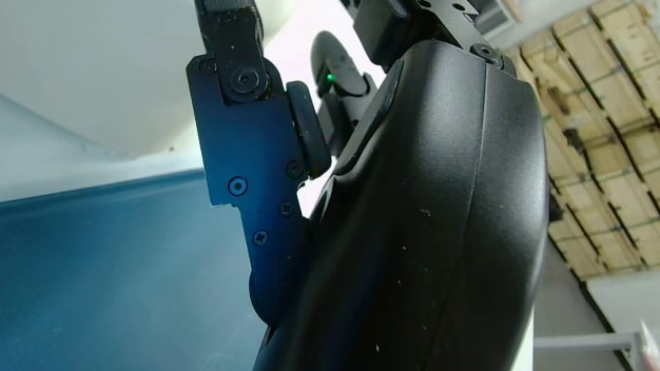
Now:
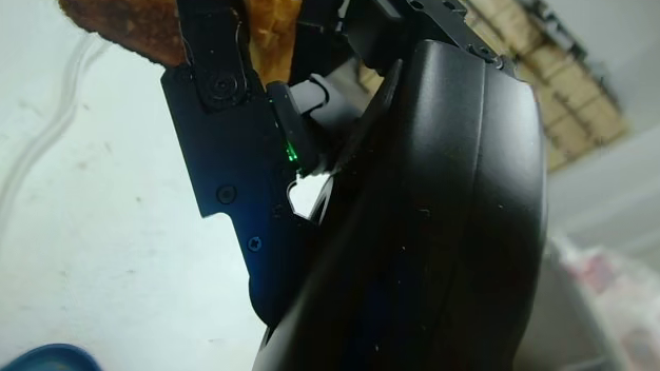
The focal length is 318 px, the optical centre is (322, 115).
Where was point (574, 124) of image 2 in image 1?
out of view
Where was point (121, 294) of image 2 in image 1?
hidden
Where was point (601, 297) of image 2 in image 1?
out of view
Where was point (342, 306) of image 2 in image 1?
on the gripper
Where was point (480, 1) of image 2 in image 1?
[626, 51]
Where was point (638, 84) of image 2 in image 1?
out of view
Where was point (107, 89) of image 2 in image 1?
[297, 15]
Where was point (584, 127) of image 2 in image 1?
out of view
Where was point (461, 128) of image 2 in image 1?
on the gripper
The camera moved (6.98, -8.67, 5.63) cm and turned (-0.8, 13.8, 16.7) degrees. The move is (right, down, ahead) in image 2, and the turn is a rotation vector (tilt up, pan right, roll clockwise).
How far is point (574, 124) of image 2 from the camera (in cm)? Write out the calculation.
Same point in image 1: out of view, so can't triangulate
Estimated depth ≈ 260.5 cm
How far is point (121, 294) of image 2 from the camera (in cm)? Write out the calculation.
Same point in image 1: hidden, so can't triangulate
Estimated depth ≈ 25.8 cm
